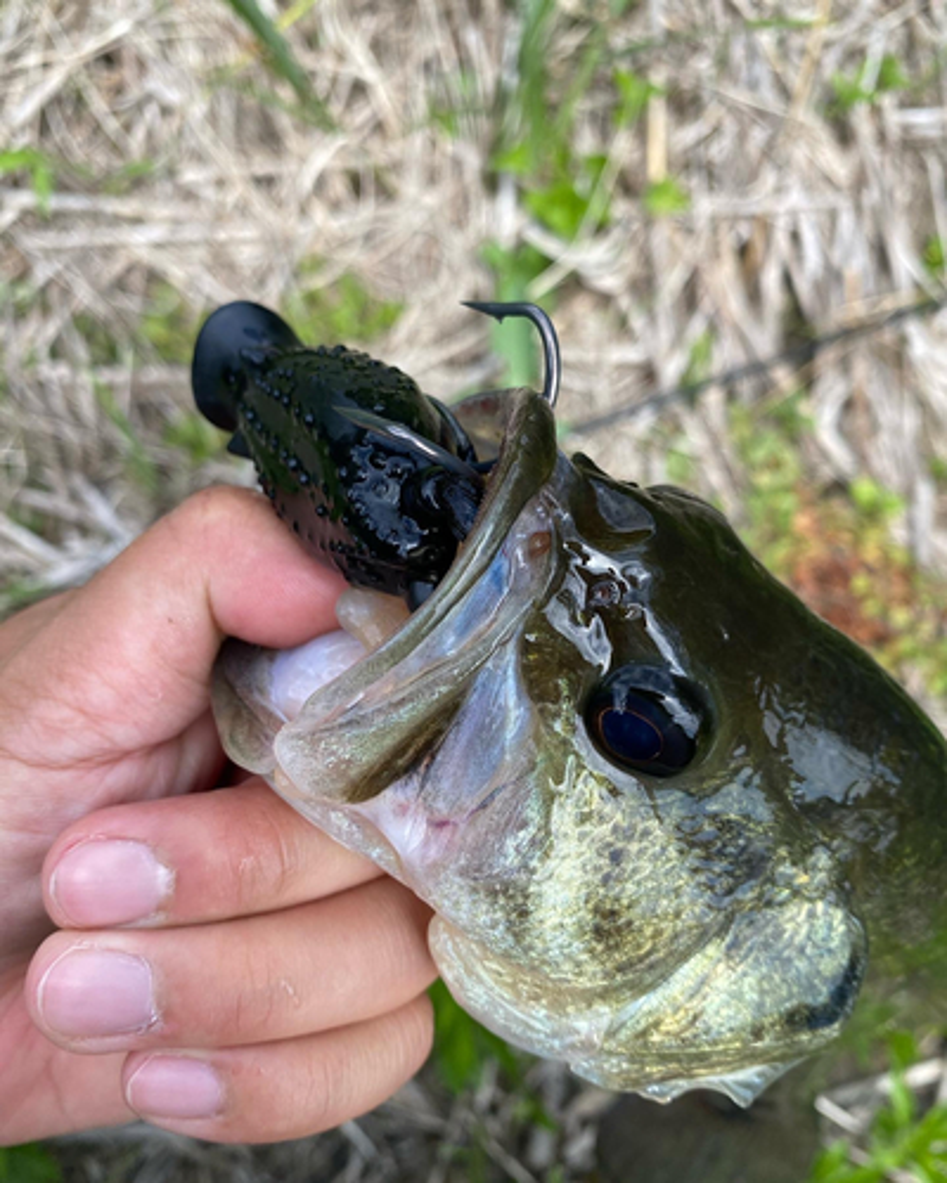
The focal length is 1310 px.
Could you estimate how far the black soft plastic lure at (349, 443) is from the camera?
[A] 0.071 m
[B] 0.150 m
B
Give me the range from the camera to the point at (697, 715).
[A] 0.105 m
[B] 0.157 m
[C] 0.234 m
B
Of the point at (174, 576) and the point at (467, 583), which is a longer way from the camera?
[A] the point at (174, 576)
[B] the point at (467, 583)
A
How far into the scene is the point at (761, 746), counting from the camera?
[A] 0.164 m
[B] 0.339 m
A
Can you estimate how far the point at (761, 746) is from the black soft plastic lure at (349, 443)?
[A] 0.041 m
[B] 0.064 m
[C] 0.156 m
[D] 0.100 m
B
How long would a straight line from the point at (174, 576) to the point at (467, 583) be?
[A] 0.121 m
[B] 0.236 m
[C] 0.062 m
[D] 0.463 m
C
